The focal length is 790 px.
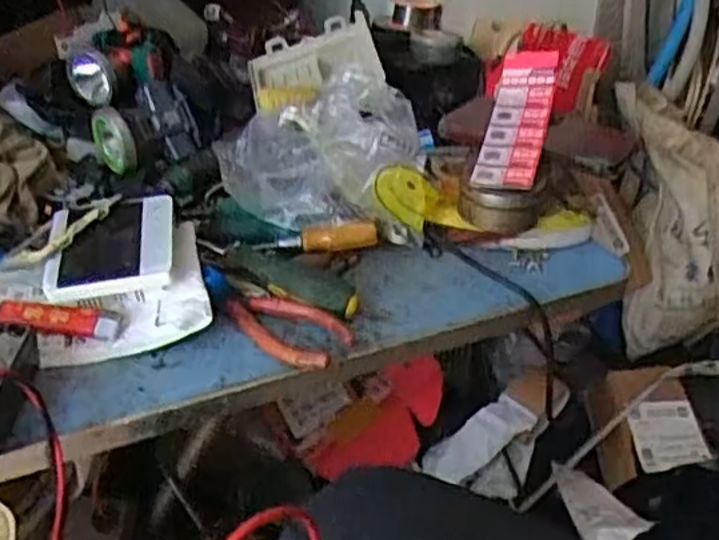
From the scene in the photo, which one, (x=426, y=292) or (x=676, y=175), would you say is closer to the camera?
(x=426, y=292)

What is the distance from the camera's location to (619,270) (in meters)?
0.67

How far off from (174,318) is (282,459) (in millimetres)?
377

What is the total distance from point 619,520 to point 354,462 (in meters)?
0.29

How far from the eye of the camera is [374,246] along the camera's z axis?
644 millimetres

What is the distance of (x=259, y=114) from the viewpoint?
0.70 metres

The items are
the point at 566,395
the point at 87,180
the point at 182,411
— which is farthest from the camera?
the point at 566,395

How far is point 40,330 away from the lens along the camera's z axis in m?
0.53

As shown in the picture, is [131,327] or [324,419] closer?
[131,327]

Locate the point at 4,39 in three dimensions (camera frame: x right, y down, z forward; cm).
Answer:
(-33.2, -21.6, 73.8)

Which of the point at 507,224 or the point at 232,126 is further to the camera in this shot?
the point at 232,126

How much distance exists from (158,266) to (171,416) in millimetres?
105

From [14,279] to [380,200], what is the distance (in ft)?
0.95

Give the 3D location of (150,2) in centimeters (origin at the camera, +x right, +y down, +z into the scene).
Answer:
(-21.5, -27.6, 81.2)

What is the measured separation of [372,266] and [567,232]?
7.23 inches

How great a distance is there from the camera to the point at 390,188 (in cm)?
65.0

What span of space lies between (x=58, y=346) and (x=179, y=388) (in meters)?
0.09

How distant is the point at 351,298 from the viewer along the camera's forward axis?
0.58 metres

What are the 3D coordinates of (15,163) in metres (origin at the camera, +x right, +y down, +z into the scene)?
(-0.280, -0.087, 0.641)

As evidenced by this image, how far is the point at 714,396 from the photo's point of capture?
931mm

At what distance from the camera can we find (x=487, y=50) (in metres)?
0.93

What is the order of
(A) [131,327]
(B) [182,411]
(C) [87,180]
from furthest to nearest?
1. (C) [87,180]
2. (A) [131,327]
3. (B) [182,411]

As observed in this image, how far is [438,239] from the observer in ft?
2.27
